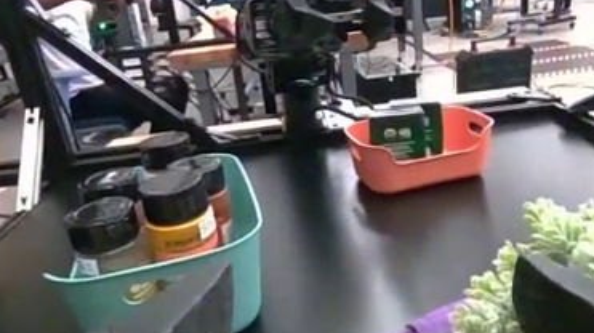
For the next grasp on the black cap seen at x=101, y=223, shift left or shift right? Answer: left
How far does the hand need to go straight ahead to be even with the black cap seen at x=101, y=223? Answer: 21.4 centimeters
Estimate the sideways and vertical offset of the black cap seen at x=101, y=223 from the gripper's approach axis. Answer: left 15.2 centimeters, down 7.8 centimeters
